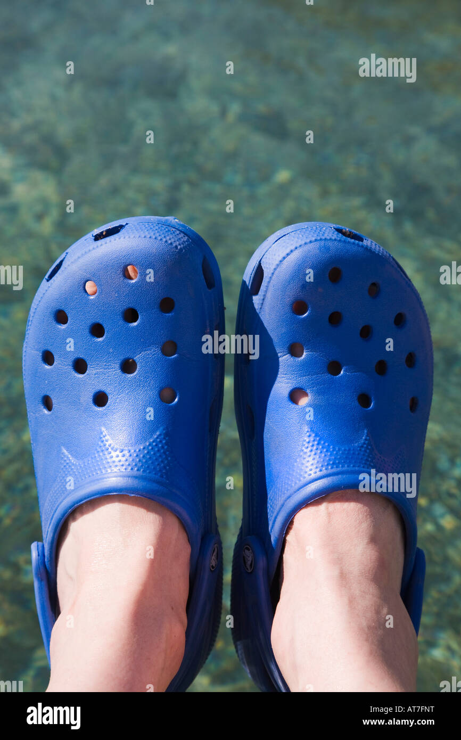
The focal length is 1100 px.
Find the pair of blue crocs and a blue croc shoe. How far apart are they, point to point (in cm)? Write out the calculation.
Pair of blue crocs: pixel (174, 390), depth ≈ 57.1 cm
Blue croc shoe: pixel (130, 397), depth ≈ 56.9 cm
Offset in the image plane ≈ 2.3 cm
Depth offset = 57.1 - 56.9 = 0.2 cm
Total distance = √(offset in the image plane² + depth offset²) = √(2.3² + 0.2²) = 2.3 cm
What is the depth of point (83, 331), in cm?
57.9
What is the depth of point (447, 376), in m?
0.728
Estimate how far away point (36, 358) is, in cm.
59.4
